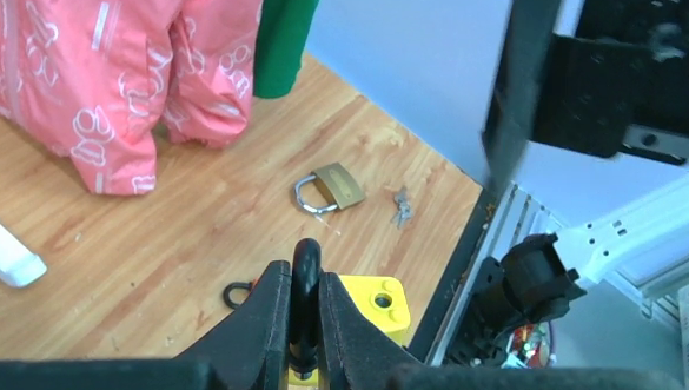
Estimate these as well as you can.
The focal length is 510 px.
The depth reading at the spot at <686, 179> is 533 mm.
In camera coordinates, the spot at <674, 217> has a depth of 523 mm.
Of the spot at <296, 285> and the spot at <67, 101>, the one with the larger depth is the spot at <67, 101>.
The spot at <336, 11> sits 886 mm from the camera.
